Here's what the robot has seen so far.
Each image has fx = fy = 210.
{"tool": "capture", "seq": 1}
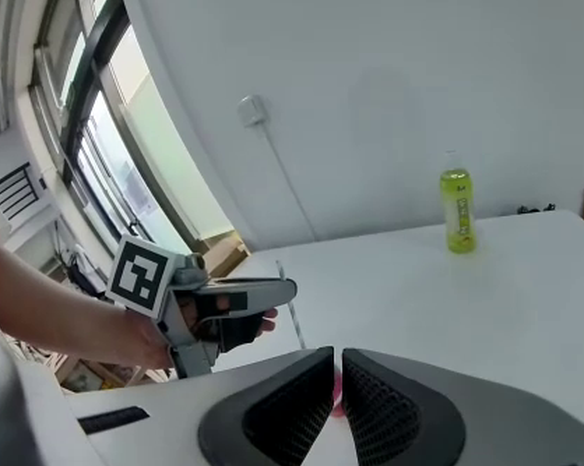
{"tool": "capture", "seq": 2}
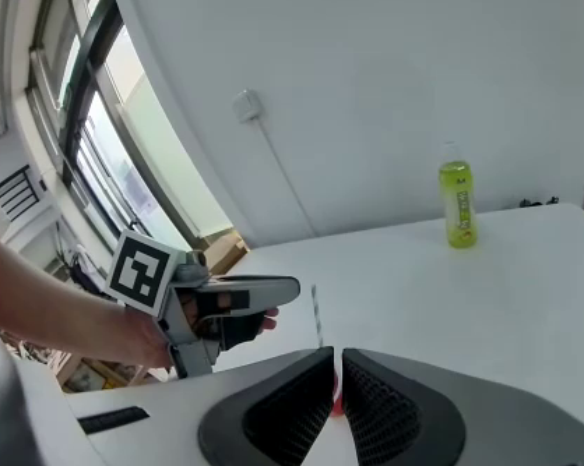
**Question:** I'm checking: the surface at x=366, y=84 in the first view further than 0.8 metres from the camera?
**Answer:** no

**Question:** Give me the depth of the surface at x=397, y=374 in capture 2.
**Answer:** The surface at x=397, y=374 in capture 2 sits 0.069 metres from the camera.

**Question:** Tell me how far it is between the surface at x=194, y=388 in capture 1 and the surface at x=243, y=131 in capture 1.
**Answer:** Taking depth into account, the surface at x=194, y=388 in capture 1 and the surface at x=243, y=131 in capture 1 are 0.764 metres apart.

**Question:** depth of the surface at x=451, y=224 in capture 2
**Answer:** The camera depth at the surface at x=451, y=224 in capture 2 is 0.340 metres.

